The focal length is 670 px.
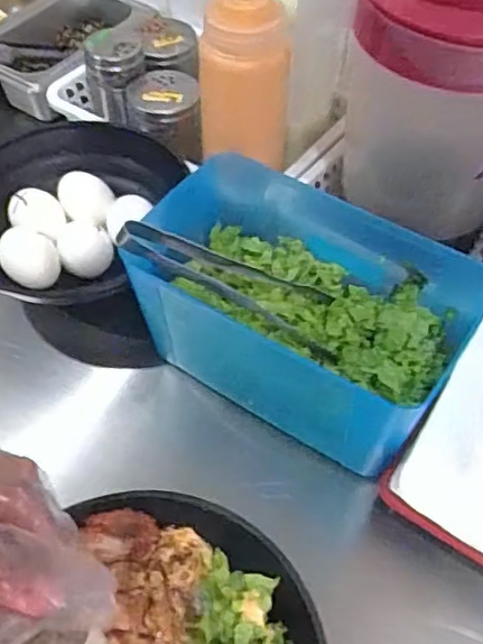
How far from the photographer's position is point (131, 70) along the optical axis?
1.894 feet

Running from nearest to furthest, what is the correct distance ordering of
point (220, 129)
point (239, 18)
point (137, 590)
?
point (137, 590)
point (239, 18)
point (220, 129)

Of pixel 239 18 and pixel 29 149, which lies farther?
pixel 29 149

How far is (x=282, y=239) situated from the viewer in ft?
1.573

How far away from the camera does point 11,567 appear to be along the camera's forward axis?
9.31 inches

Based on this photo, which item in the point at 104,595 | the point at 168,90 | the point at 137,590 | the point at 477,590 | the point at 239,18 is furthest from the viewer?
the point at 168,90

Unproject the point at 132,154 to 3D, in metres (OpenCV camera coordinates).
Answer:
(-0.088, -0.136, 0.550)

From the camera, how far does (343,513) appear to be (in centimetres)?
42.2

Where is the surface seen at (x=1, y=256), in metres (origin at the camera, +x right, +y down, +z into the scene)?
(-0.179, -0.049, 0.502)

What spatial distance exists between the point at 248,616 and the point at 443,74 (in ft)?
1.010

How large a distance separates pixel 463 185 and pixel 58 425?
0.347 metres

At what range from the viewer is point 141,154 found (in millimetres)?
548

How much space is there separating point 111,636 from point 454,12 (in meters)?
0.370

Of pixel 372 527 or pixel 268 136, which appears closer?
pixel 372 527

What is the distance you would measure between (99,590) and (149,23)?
1.785 ft

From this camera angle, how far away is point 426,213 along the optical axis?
521 millimetres

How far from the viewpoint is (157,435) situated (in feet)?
1.530

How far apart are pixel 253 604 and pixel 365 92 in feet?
1.360

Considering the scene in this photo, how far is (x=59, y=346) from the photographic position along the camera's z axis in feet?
1.649

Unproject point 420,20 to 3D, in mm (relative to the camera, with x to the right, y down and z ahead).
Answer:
(97, -162, 366)

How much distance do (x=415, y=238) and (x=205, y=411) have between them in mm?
183

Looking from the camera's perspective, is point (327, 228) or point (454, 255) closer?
point (454, 255)

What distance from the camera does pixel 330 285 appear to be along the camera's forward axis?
1.551 ft
